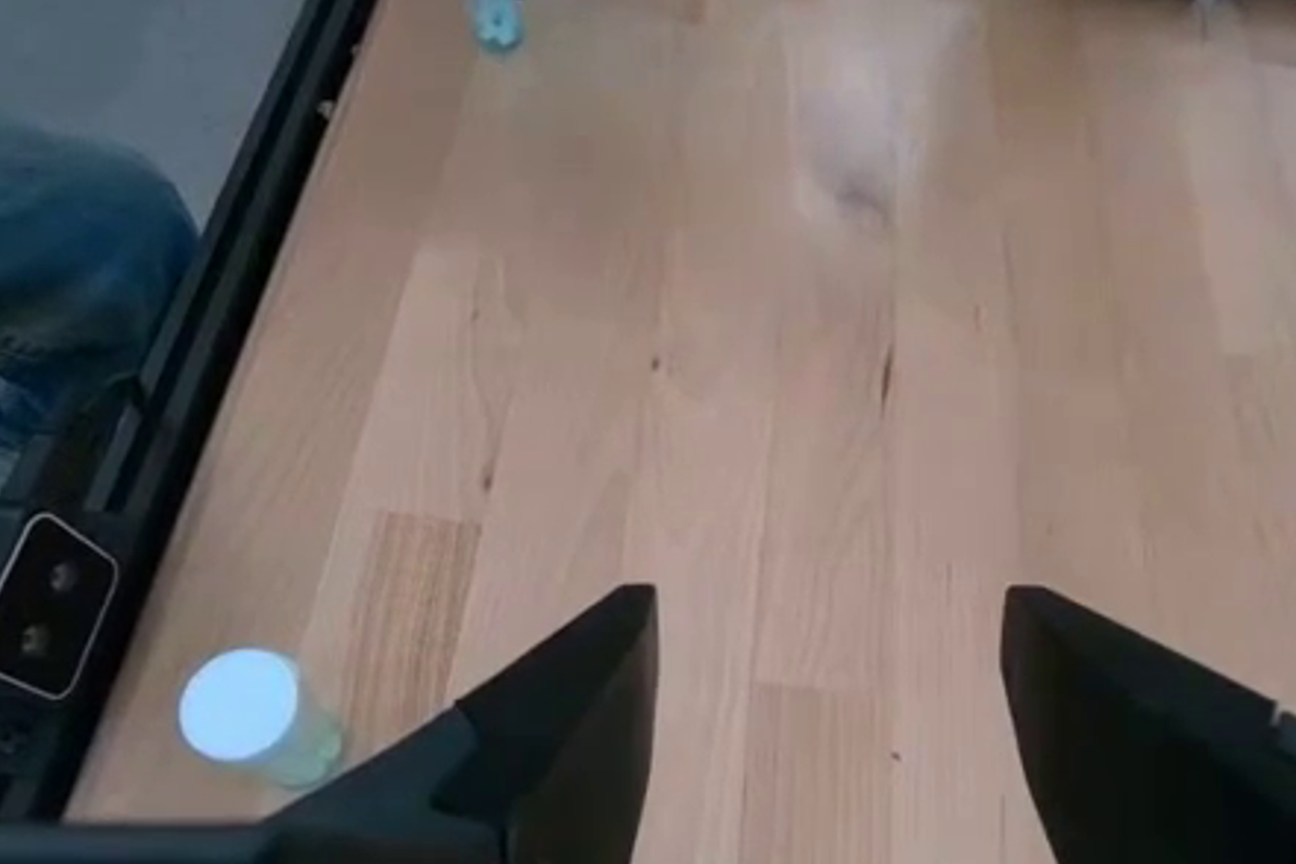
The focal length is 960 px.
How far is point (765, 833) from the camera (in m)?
0.29
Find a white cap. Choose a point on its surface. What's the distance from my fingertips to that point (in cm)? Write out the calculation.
Where the fingertips would meet: pixel (833, 632), depth ≈ 10.9 cm
White cap: pixel (242, 697), depth ≈ 23.0 cm
Ahead = object depth - fingertip depth = 23.0 - 10.9 = 12.1 cm
Right of the fingertips ≈ -13.1 cm
Down from the fingertips ≈ 3.7 cm
Distance = sqrt(ahead^2 + right^2 + down^2) = sqrt(12.1^2 + (-13.1)^2 + 3.7^2) = 18.2 cm
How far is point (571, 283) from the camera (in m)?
0.37
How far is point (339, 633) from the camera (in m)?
0.30
